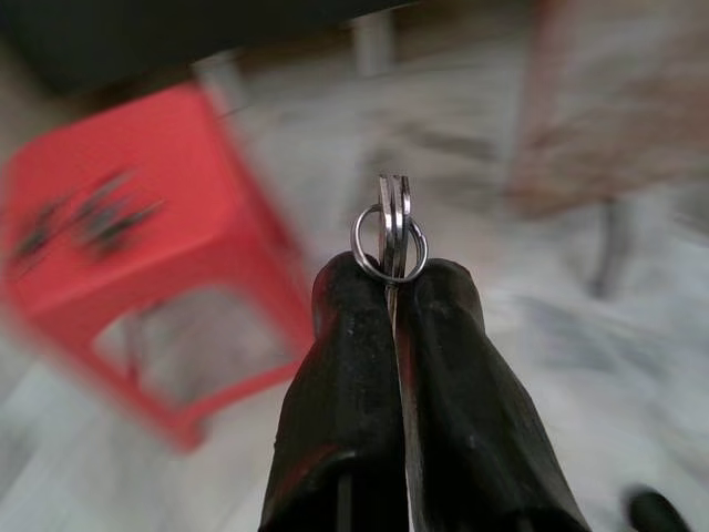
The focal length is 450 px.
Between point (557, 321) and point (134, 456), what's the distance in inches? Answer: 31.1 inches
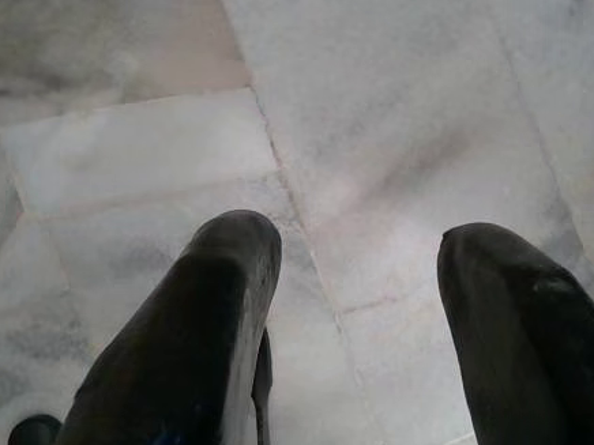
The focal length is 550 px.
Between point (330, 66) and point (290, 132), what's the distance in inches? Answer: 4.0 inches
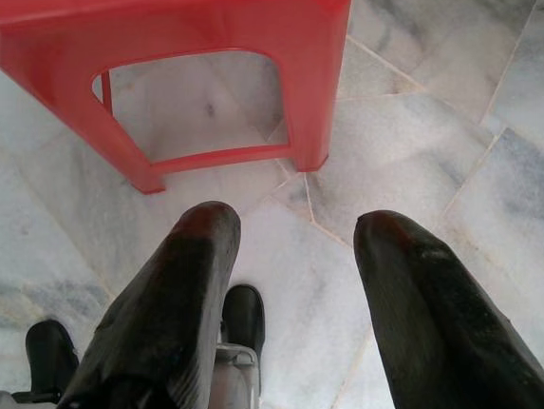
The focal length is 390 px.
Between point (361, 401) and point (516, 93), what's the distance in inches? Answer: 24.0 inches
